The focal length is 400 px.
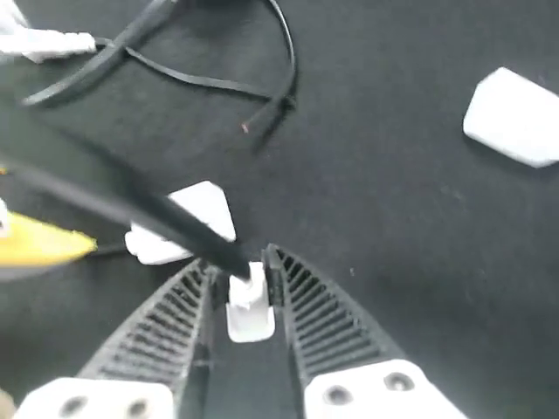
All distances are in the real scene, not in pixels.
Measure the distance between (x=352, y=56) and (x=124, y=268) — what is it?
6.97 inches

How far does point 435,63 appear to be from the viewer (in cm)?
23.1

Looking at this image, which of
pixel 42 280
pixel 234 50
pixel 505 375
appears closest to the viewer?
pixel 505 375

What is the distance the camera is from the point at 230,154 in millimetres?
226

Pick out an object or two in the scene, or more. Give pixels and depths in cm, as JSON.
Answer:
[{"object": "socket", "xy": [207, 204], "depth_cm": 20.0}, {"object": "small white plug", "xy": [249, 309], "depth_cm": 11.9}]

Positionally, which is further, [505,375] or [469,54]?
[469,54]

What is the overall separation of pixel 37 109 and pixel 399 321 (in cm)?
23.8

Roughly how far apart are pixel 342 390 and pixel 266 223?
0.143 m

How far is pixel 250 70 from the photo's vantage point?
23.6cm

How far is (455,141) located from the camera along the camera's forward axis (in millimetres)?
221

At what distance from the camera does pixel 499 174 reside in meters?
0.216

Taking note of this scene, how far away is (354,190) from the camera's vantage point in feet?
0.714

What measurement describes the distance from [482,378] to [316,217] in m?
0.113

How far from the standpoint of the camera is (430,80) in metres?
0.229

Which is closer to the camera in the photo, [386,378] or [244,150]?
[386,378]

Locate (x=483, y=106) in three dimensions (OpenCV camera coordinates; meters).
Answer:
(0.109, -0.051, 0.208)

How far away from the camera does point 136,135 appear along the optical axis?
230mm

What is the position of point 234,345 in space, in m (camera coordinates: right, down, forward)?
(-0.020, 0.072, 0.203)
